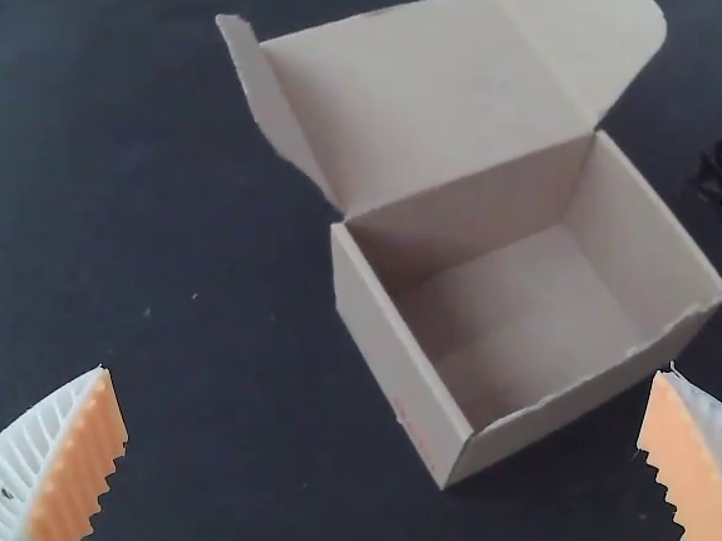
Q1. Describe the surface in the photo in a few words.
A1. A dark, nearly black flat surface

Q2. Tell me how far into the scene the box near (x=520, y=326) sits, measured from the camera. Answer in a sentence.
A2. The box near (x=520, y=326) sits about 0.412 meters away.

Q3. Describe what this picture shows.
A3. An open, empty cardboard box sits on a dark surface, with two ridged gripper fingers reaching in from the lower corners.

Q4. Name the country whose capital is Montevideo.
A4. Uruguay

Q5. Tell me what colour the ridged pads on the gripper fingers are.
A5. The ridged pads are light orange.

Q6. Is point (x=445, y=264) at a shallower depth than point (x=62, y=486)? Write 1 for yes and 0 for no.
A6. 0

